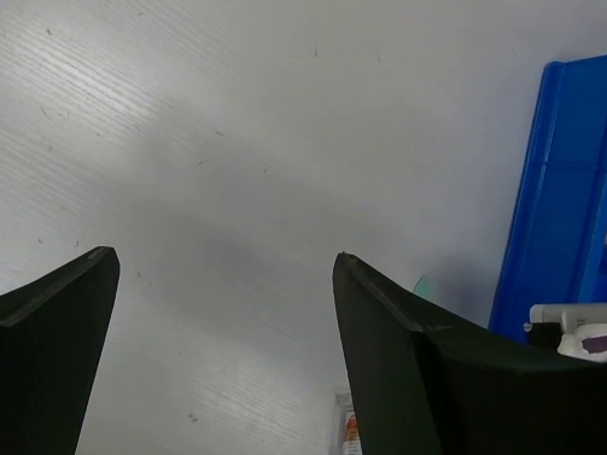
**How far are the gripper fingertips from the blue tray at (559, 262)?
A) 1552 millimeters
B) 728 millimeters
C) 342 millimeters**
C)

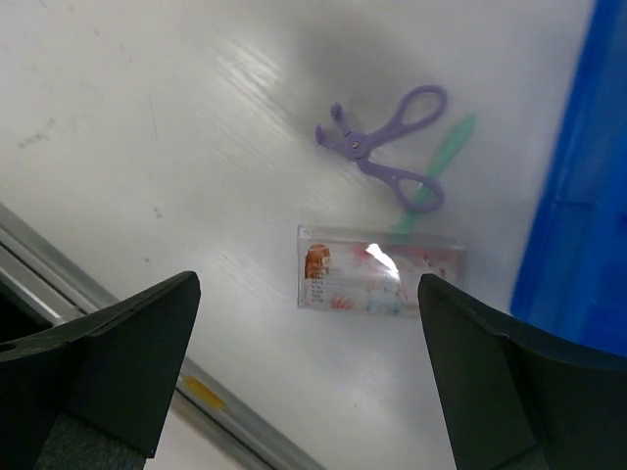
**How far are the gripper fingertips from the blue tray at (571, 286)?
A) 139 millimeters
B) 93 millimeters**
A)

